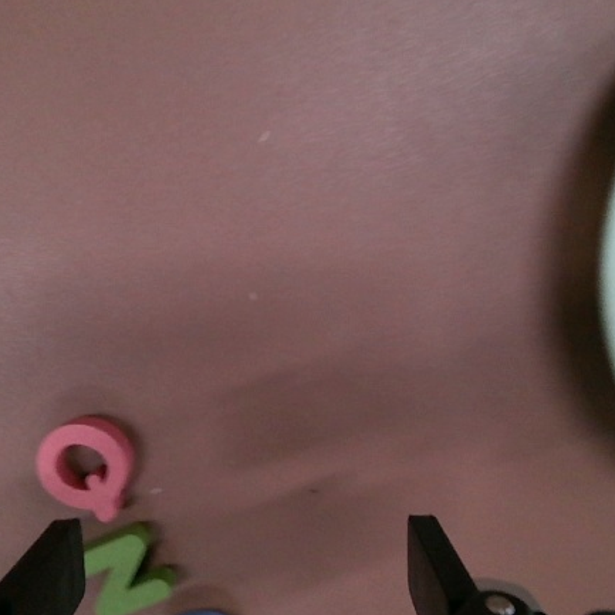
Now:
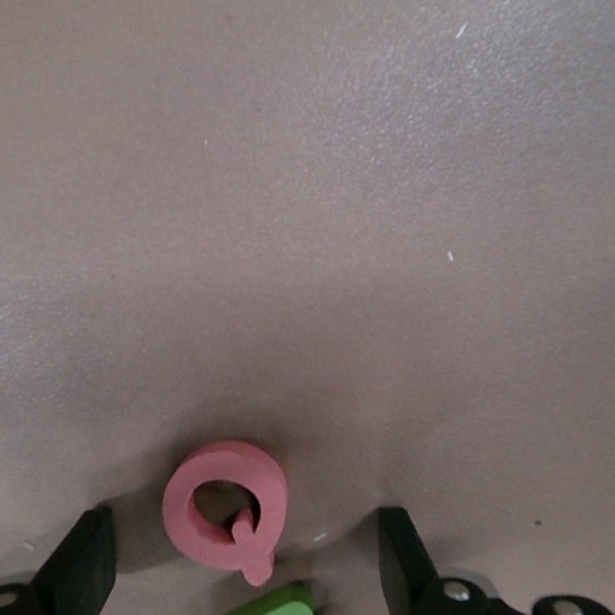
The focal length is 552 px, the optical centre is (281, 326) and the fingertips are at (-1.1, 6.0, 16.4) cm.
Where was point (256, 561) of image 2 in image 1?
[103, 505]
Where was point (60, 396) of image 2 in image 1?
out of view
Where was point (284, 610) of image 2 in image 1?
[123, 540]
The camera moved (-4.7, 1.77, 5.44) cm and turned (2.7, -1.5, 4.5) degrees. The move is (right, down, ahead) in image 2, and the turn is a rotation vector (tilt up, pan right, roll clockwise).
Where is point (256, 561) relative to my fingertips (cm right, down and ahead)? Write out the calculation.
Same point in image 1: (103, 505)
Lens distortion: small
With the camera's turn undone = (103, 505) rotated by (-2.7, 1.5, -4.5) degrees = (132, 546)
Parallax in x = 132 - 256 = -124 px
Pixels from centre = 132 - 281 = -149 px
Depth = (focal length × move right - pixels from centre × move ahead) / parallax = (552 × (-4.7) - (-149) × 5.44) / (-124) = (-2594.4 - (-810.56)) / (-124) = -1783.84 / (-124) = 14.4 cm
Right of the camera = (x - centre x) × depth / focal length = (256 - 281) × 14.4 / 552 = -0.7 cm
Down from the camera = (y - centre y) × depth / focal length = (561 - 326) × 14.4 / 552 = 6.1 cm
From the fingertips = (right, down, depth) - fingertips = (-0.7, 6.1, 14.4) - (-1.1, 6.0, 16.4) = (0.4, 0.1, -2.0) cm
Is that point where the fingertips would close? yes
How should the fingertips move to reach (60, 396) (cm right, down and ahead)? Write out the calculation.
Same point in image 1: out of view, so can't triangulate
Depth by eye ≈ 14.5 cm
Right of the camera = (x - centre x) × depth / focal length = (60 - 281) × 14.5 / 552 = -5.8 cm
Down from the camera = (y - centre y) × depth / focal length = (396 - 326) × 14.5 / 552 = 1.8 cm
From the fingertips = (right, down, depth) - fingertips = (-5.8, 1.8, 14.5) - (-1.1, 6.0, 16.4) = (-4.7, -4.2, -1.9) cm
Is that point where the fingertips would close? no
